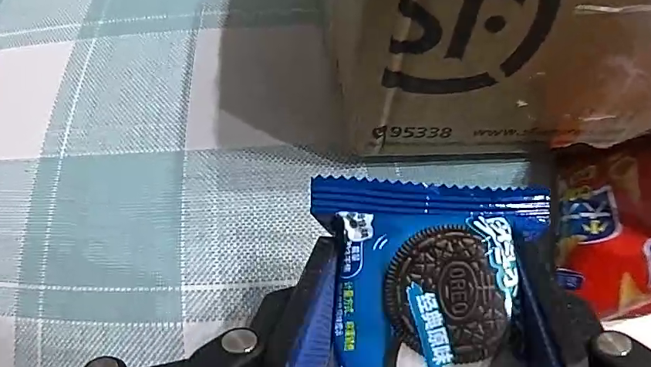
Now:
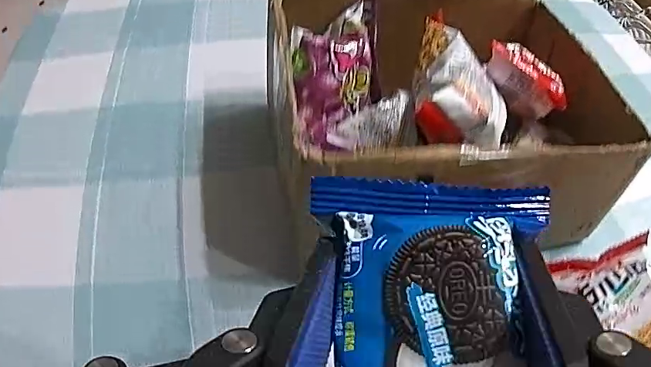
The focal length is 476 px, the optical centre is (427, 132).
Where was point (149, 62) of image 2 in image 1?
out of view
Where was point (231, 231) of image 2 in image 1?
[254, 95]
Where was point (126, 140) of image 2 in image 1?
out of view
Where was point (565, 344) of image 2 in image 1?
on the gripper
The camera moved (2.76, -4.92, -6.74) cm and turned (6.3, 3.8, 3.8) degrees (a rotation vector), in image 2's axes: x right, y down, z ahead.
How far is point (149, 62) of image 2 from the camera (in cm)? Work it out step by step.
In image 1: out of view, so can't triangulate
Depth ≈ 34.9 cm
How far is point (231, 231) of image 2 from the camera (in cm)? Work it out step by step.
In image 1: (254, 95)
Lens distortion: too large to triangulate
Depth ≈ 26.6 cm
